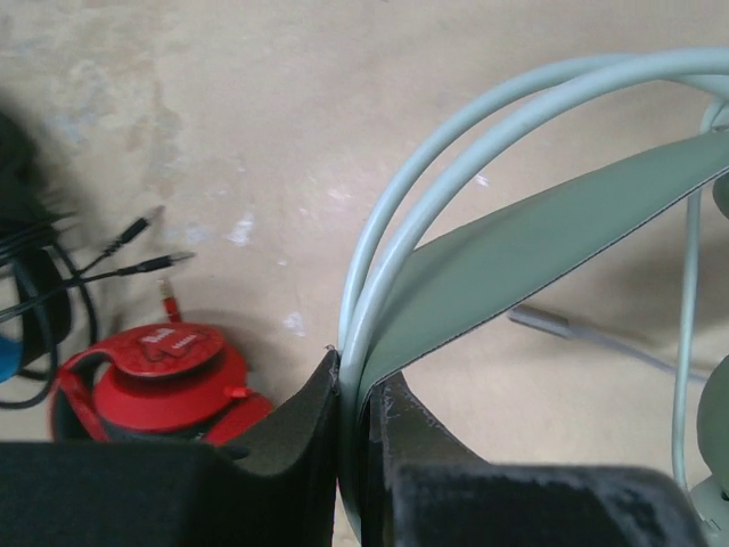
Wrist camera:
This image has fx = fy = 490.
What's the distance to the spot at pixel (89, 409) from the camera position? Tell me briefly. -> About 31.7 centimeters.
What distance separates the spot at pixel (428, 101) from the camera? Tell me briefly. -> About 27.1 centimeters.
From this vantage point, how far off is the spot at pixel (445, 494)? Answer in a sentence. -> I'd estimate 3.4 centimeters.
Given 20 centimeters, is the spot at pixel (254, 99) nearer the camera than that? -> no
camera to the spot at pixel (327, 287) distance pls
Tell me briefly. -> Roughly 31.5 centimeters from the viewpoint.
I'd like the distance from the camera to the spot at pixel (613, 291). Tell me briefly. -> Estimated at 26.2 centimeters.
